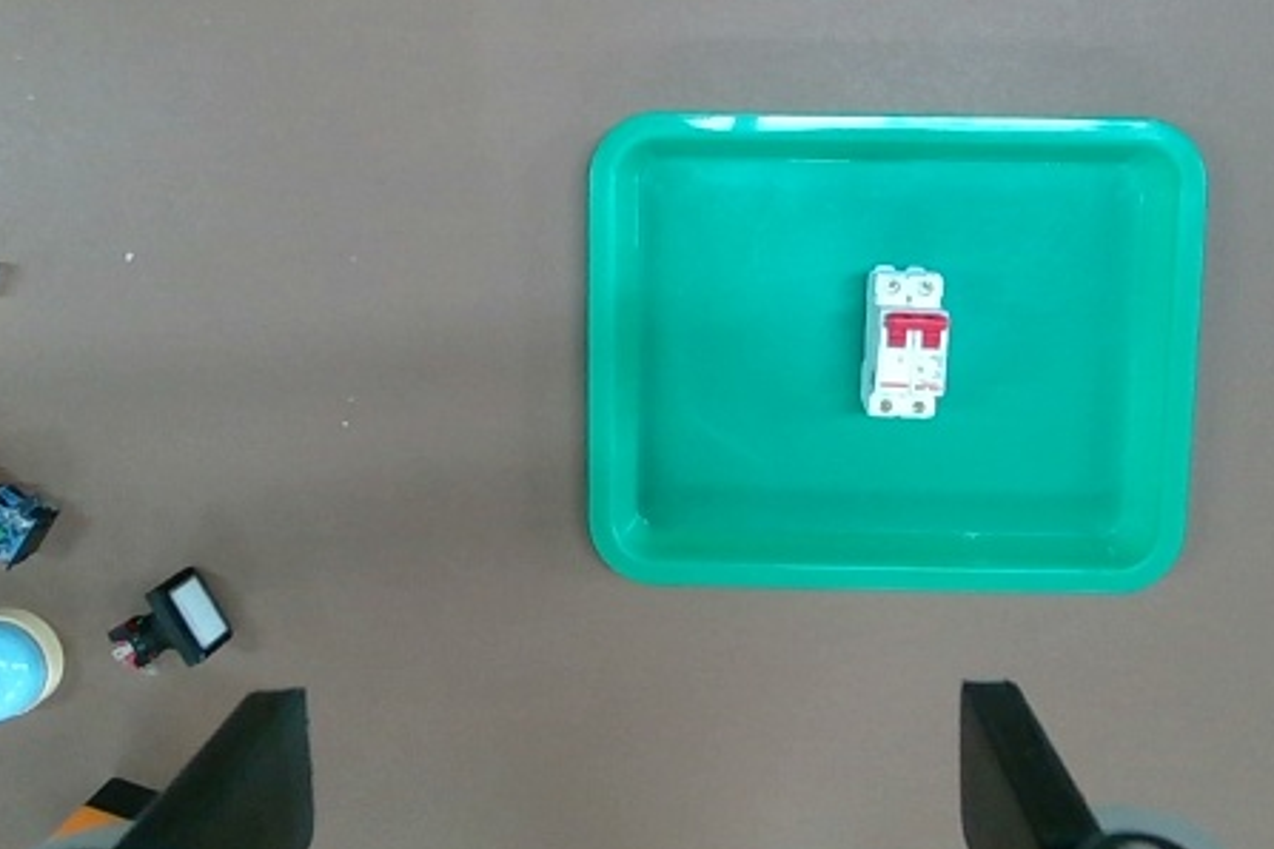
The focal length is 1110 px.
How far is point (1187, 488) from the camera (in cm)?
61.3
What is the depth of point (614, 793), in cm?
67.1
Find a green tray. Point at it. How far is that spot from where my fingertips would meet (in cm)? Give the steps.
Where the fingertips would meet: at (635, 705), depth ≈ 16.4 cm
Green tray: at (742, 468), depth ≈ 64.5 cm
Forward = object depth - fingertip depth = 64.5 - 16.4 = 48.1 cm
Right of the fingertips ≈ 3.1 cm
Down from the fingertips ≈ 3.7 cm
Straight-line distance = sqrt(forward^2 + right^2 + down^2) = sqrt(48.1^2 + 3.1^2 + 3.7^2) = 48.3 cm
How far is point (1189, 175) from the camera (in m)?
0.59
